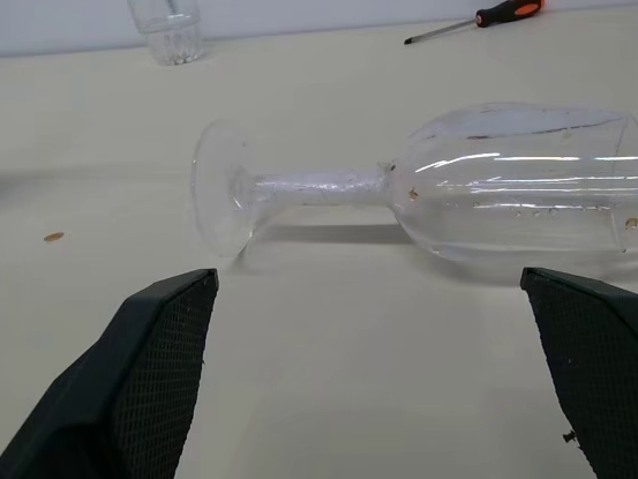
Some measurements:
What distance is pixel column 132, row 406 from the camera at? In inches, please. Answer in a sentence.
I'd estimate 2.4 inches.
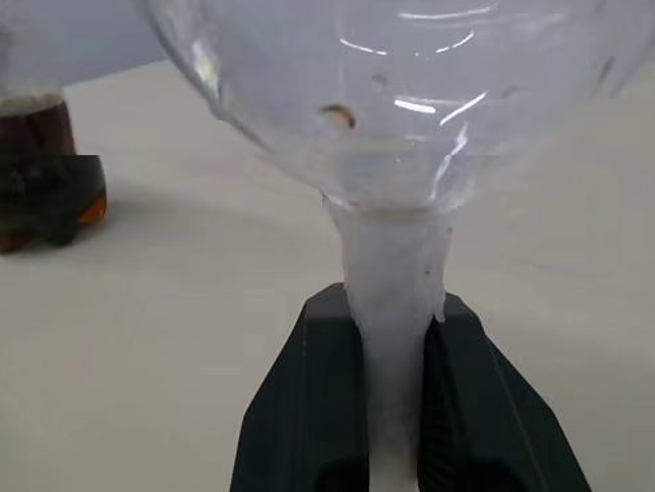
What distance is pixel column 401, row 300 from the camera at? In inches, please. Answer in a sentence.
I'd estimate 2.9 inches.
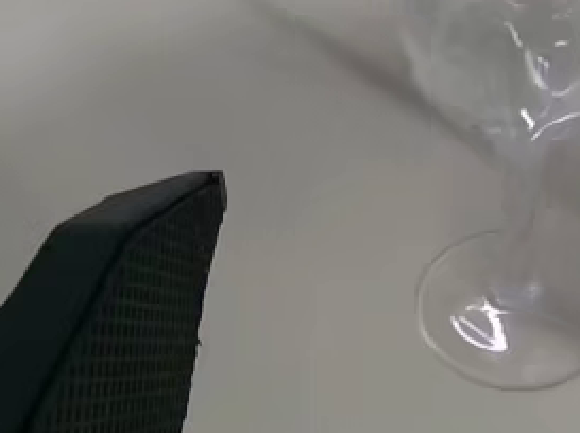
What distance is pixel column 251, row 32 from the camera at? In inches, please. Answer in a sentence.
I'd estimate 17.2 inches.
